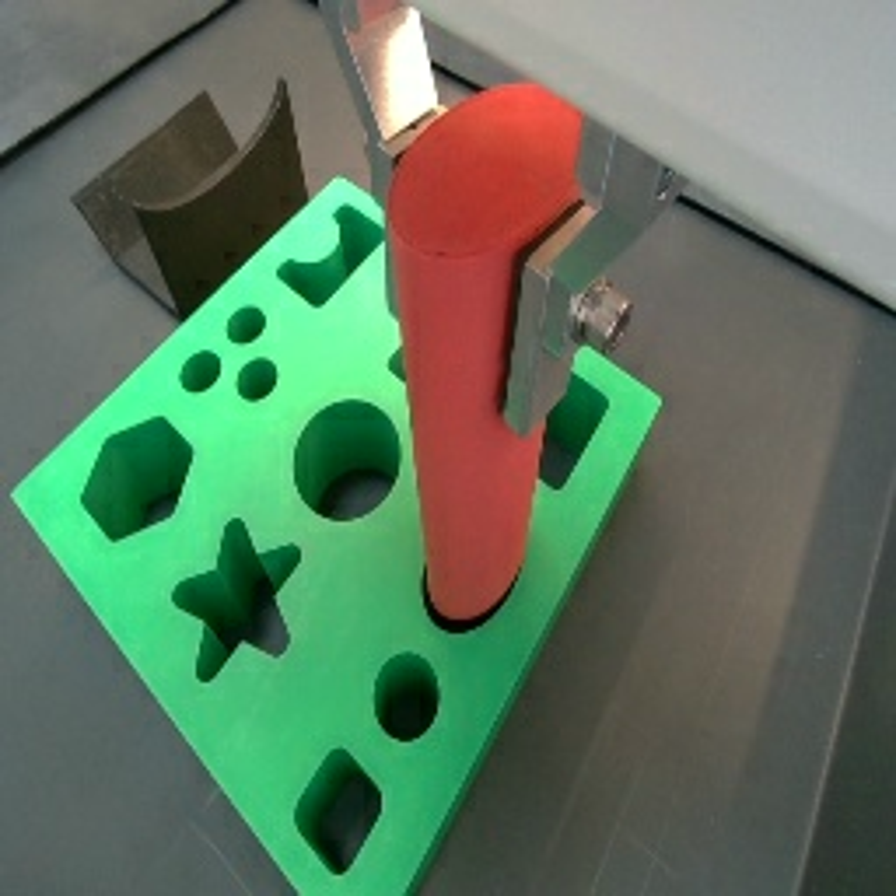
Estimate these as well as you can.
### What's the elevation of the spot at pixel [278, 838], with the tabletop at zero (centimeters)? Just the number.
5.0

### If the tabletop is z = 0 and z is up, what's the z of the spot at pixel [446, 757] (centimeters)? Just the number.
4.9

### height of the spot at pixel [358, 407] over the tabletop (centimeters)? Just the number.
4.4

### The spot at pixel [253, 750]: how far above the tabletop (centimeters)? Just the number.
4.9

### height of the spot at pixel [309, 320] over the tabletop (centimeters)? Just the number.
4.8

